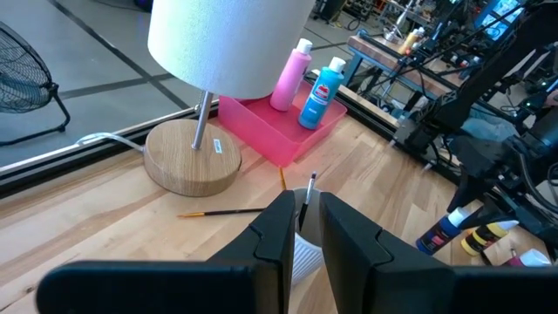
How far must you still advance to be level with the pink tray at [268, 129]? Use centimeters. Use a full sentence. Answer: The fingertips would draw even with the pink tray at [268, 129] after a forward move of 38.1 centimeters.
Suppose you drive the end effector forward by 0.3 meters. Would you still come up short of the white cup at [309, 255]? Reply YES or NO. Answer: NO
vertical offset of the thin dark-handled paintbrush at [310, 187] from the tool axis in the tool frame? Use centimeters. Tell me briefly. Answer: Move the gripper 8.8 centimeters down.
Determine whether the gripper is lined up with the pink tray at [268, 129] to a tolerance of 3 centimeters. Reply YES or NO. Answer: NO
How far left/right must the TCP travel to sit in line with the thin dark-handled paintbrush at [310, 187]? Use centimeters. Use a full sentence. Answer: The side offset from the fingertips to the thin dark-handled paintbrush at [310, 187] works out to 2.4 centimeters right.
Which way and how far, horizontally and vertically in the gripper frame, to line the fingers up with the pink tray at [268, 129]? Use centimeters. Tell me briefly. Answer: Move the gripper 3.3 centimeters left and 6.3 centimeters down.
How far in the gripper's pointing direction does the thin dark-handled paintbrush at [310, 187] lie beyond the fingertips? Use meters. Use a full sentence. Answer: Counting only the direction the gripper points, the thin dark-handled paintbrush at [310, 187] is ahead of the jaw tips by 0.201 meters.
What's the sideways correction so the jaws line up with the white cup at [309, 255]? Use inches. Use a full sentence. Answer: The side offset from the fingertips to the white cup at [309, 255] works out to 0.7 inches right.
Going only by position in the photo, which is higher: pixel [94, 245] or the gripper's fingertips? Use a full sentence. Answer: The gripper's fingertips are higher in the photo.
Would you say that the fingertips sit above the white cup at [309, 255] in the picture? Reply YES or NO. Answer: YES.
